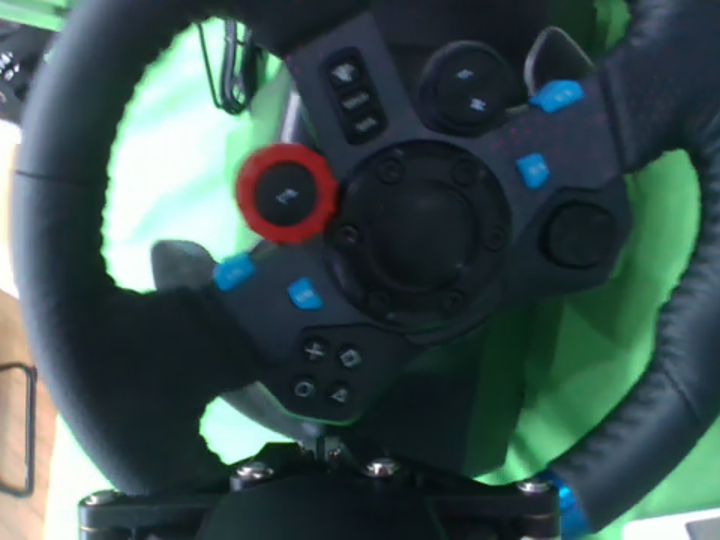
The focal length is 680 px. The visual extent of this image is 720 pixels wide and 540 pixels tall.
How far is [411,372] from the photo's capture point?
1.088 feet

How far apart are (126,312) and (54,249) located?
30mm

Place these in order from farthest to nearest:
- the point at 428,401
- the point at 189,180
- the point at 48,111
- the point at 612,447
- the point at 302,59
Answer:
1. the point at 189,180
2. the point at 428,401
3. the point at 612,447
4. the point at 302,59
5. the point at 48,111

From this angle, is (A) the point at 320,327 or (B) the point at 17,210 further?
(A) the point at 320,327

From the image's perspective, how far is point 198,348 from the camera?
23.6cm

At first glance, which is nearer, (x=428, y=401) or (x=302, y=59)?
(x=302, y=59)

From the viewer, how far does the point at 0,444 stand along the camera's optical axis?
284.0cm

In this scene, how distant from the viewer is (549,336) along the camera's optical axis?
1.278 feet

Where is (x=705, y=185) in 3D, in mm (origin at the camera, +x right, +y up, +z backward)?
(131, 32, -264)

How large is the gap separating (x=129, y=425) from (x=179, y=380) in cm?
2.2

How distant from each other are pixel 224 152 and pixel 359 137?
12.55 inches

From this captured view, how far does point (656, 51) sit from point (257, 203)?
0.148m

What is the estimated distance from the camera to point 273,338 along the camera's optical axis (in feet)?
0.812

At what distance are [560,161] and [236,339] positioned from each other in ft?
0.443

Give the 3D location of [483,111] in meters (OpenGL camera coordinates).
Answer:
(0.044, 0.057, -0.244)

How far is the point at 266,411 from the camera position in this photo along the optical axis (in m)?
0.271

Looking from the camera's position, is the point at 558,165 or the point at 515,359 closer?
the point at 558,165

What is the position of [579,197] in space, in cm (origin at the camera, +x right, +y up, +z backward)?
(8.2, 2.7, -25.7)

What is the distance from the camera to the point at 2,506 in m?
2.850

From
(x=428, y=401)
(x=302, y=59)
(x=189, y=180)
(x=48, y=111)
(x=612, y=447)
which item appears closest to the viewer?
(x=48, y=111)

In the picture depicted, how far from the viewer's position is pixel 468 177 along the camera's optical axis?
0.247 meters

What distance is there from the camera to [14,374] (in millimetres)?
2743

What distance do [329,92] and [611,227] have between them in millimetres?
117
